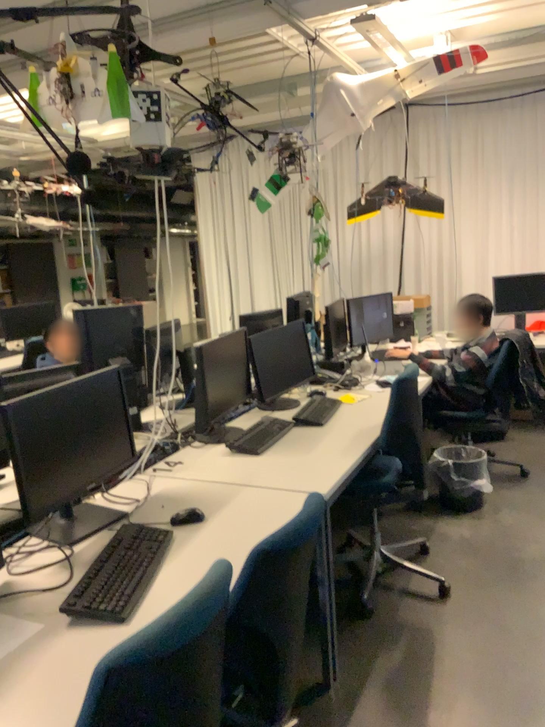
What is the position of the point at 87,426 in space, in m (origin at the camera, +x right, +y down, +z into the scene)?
(-0.61, 0.24, 2.03)

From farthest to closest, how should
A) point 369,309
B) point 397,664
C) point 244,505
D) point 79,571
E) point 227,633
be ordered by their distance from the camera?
point 369,309, point 397,664, point 244,505, point 79,571, point 227,633

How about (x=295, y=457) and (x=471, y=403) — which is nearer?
(x=295, y=457)

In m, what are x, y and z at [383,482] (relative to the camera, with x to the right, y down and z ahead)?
(0.52, 0.59, 2.79)

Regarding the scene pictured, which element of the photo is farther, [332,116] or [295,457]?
[332,116]

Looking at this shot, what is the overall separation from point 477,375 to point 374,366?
649 millimetres

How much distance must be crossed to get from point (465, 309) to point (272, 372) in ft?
5.07

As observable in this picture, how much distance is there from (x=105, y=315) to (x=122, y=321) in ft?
0.36

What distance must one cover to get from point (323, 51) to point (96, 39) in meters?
2.05

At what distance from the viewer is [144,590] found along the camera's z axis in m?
1.56

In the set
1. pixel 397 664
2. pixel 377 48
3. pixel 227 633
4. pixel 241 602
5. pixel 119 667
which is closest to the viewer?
pixel 119 667

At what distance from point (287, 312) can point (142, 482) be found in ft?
8.36

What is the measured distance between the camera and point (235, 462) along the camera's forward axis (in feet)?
8.24

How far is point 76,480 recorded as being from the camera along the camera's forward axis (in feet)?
6.41

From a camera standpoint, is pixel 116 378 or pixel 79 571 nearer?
pixel 79 571

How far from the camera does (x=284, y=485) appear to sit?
2.25 metres

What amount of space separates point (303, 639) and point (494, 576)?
113 centimetres

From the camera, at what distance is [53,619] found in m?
1.45

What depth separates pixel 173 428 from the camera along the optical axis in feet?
9.64

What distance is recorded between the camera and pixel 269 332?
10.9 ft

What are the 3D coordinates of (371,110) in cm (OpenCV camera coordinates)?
(71, -172, 427)

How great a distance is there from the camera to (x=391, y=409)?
8.70 ft

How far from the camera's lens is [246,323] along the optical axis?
3430mm
